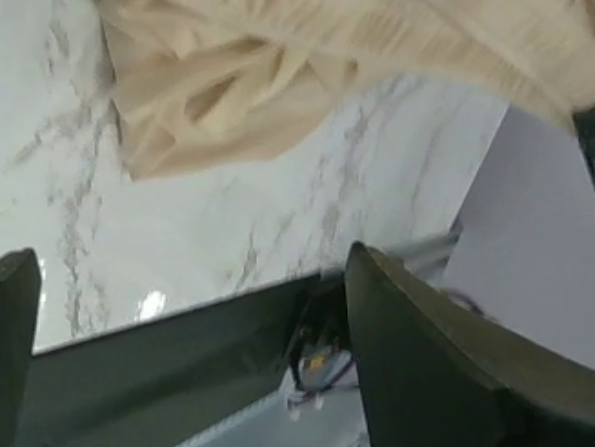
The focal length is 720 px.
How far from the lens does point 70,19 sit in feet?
0.766

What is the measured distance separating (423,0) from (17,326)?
0.210m

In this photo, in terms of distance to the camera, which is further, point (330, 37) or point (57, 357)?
point (57, 357)

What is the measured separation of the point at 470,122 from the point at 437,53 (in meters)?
0.416

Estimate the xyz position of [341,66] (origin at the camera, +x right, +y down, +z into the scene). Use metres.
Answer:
(0.019, -0.072, 0.329)

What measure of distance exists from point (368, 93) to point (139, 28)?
26.2cm

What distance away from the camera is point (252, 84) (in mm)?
304

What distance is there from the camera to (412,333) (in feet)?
0.359

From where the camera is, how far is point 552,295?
858 millimetres

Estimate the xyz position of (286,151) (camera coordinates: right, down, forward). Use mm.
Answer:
(-7, -40, 396)

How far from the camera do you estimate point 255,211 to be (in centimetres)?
42.2

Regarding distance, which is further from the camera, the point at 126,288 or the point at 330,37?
the point at 126,288

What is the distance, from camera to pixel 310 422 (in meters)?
0.717

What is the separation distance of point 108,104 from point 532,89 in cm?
18.6

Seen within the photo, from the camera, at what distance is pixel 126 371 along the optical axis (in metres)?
0.377

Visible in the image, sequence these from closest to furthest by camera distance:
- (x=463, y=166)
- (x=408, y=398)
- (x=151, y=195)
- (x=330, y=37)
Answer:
(x=408, y=398), (x=330, y=37), (x=151, y=195), (x=463, y=166)

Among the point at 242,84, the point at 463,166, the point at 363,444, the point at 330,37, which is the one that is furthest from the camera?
the point at 363,444

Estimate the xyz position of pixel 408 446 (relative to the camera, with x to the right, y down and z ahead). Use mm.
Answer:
(16, 33, 112)

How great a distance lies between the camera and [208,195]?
1.204 feet

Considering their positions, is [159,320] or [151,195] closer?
[151,195]

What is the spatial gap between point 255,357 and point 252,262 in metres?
0.098

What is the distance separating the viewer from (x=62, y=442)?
35.6 cm

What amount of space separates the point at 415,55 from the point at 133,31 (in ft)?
0.400
